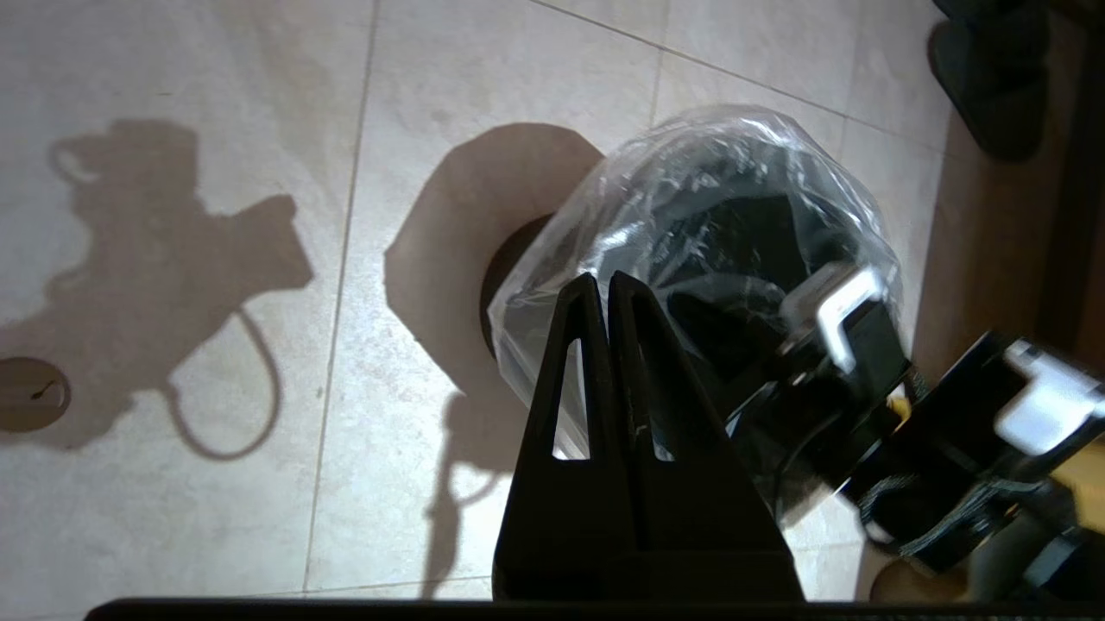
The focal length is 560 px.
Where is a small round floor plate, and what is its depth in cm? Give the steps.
Pixel: (32, 380)
Edges: (35, 359), (35, 429)
Span in the image = 429 − 359 = 70 px
Actual span ≈ 5.6 cm
Distance = focal length × actual span / span in the image = 560 × 5.6 / 70 = 44.8 cm
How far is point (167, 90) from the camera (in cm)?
45.4
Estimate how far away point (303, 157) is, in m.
0.501
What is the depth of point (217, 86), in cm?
46.9
